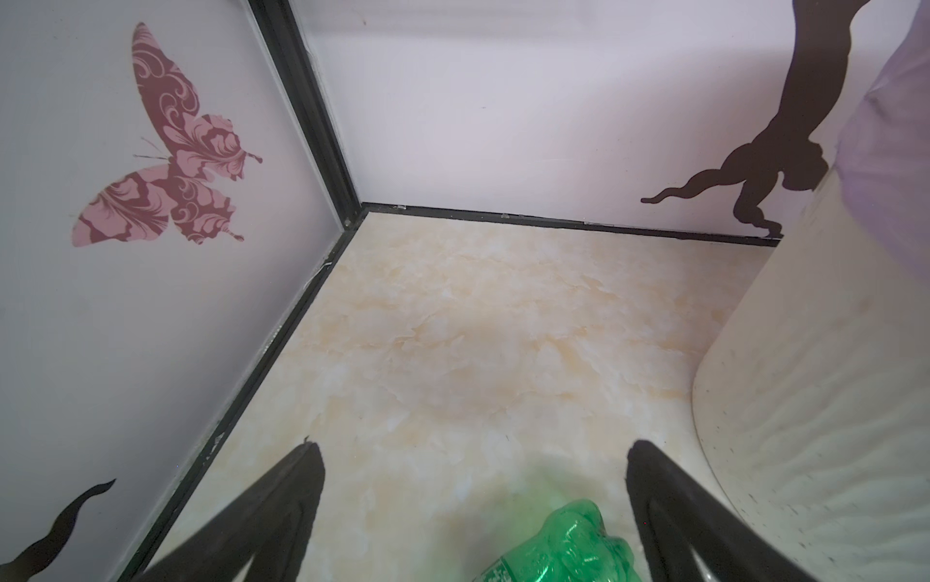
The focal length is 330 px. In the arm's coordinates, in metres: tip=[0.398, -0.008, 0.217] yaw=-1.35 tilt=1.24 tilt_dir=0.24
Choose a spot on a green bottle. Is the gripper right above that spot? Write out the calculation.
Green bottle: at (573, 552)
Going straight down, the gripper lands at: (486, 558)
Error right in the picture ≈ 0.056 m
Error up in the picture ≈ -0.003 m
Picture right, in the arm's axes = (cos(yaw), sin(yaw)) = (cos(-1.35), sin(-1.35)) = (0.219, -0.976)
Picture up, in the arm's axes = (-sin(yaw), cos(yaw)) = (0.976, 0.219)
Move = error right × picture right + error up × picture up = 0.056 × (0.219, -0.976) + (-0.003) × (0.976, 0.219) = (0.009, -0.055) m
Target = tip + move = (0.398, -0.008) + (0.009, -0.055) = (0.407, -0.063) m
Distance to move = √(0.009² + (-0.055)²) = 0.056 m
Lined up (within 0.02 m)? 0.056 ≥ 0.02, so no
